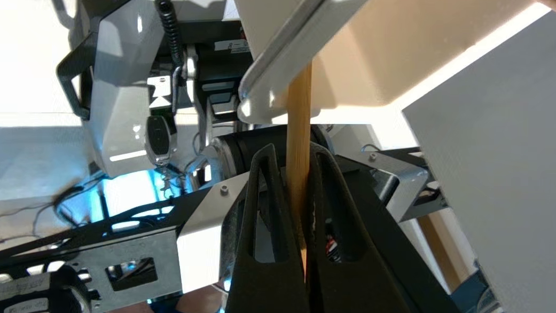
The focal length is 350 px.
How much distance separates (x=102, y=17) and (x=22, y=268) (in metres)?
0.33

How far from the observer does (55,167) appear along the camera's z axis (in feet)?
3.77

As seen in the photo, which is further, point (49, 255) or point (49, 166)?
point (49, 166)

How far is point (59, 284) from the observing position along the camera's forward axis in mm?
339

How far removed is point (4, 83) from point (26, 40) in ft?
0.50

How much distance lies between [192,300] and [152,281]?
998mm

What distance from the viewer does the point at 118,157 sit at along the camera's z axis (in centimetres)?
74.6

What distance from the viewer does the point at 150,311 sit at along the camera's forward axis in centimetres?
126.2

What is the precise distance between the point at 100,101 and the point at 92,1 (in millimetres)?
178

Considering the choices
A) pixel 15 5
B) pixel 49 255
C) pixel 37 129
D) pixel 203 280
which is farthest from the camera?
pixel 37 129

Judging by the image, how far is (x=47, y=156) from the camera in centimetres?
107.8

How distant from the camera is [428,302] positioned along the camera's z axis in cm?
35.9

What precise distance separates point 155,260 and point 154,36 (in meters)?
0.31

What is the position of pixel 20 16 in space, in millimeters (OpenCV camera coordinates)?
(-499, -270, 650)

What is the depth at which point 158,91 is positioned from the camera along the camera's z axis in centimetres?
67.1

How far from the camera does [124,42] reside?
0.49m

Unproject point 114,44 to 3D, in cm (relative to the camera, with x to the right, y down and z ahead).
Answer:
(-23.8, -16.2, 49.5)

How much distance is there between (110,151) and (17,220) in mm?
1060

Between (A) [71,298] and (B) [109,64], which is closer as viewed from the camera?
(A) [71,298]

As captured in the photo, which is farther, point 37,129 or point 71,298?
point 37,129

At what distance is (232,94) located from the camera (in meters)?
0.75

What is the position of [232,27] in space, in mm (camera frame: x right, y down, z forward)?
(-71, -198, 541)

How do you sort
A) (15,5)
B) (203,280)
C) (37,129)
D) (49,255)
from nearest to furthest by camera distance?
(49,255) < (203,280) < (15,5) < (37,129)
